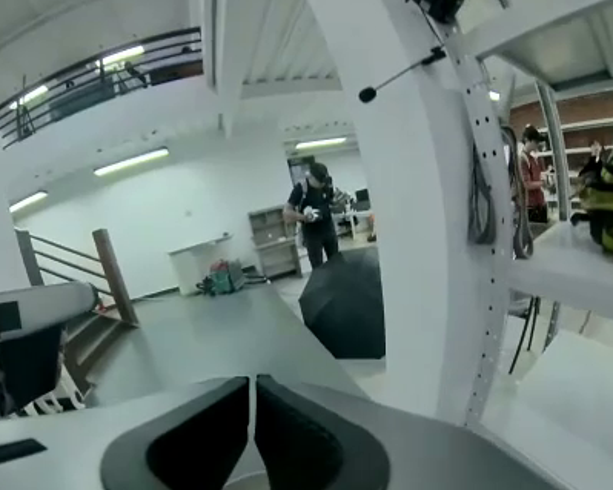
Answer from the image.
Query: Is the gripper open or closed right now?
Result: Closed, or very nearly so
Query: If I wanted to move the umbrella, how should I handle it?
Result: Fold it shut gently first, then carry it by its handle so the ribs don't bend.
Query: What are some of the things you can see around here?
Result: People, an umbrella, shelves, stairs, railings, ceiling lights
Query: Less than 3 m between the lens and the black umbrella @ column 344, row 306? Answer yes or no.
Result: yes
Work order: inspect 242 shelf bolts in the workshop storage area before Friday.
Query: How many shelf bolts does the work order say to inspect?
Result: The work order says to inspect 242 shelf bolts.
